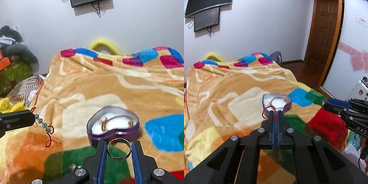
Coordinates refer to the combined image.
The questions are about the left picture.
Prompt: The purple heart-shaped tin at pixel (121, 136) — depth? I need it in cm. Reply in plain English.
Response: The distance from the camera to the purple heart-shaped tin at pixel (121, 136) is 24.2 cm.

Prompt: Tell me the distance from the viewpoint to the point at (22, 14). I need it in cm. Reply in plain English.
Response: The depth at the point at (22, 14) is 150.6 cm.

Prompt: What's the z-distance of the point at (9, 125) from the camera? I need it in cm. Reply in plain English.
Response: The depth of the point at (9, 125) is 14.3 cm.

Prompt: What's the distance to the point at (135, 79) from the camera position? I need it in cm. Reply in plain English.
Response: In camera coordinates, the point at (135, 79) has a depth of 44.4 cm.

Prompt: Distance between the purple heart-shaped tin at pixel (121, 136) and the point at (146, 24) please
I need it in cm. Reply in plain English.
Response: The distance separating the purple heart-shaped tin at pixel (121, 136) and the point at (146, 24) is roughly 134.7 cm.

Prompt: From the camera's point of view, which is nearer: the point at (181, 70) or the point at (60, 17)? Reply in plain English.
Response: In the depth comparison of the point at (181, 70) and the point at (60, 17), the closer one is the point at (181, 70).

Prompt: What's the depth of the point at (146, 24) in this frame? I need it in cm. Reply in plain English.
Response: In this image, the depth of the point at (146, 24) is roughly 124.7 cm.

Prompt: From the camera, how far is the point at (55, 53)? I need it in cm. Reply in plain English.
Response: The point at (55, 53) lies at roughly 170.3 cm from the camera.

